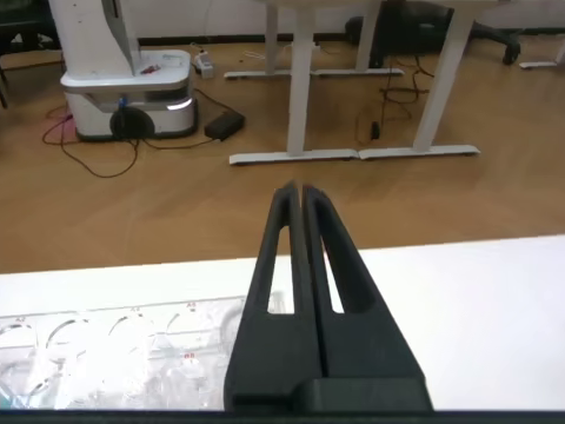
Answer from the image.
Estimate how far from the lens point (352,81) is.
(1) 4.93 metres
(2) 2.44 metres
(3) 9.97 metres
2

Compared with point (498,120), is point (294,94) farther from the camera?
(1) Yes
(2) No
2

Point (498,120) is how far from point (34,396)?
(1) 4.51 metres
(2) 2.40 metres
2

Need the farther of point (200,295) and point (34,396) from the camera.
(1) point (34,396)
(2) point (200,295)
2

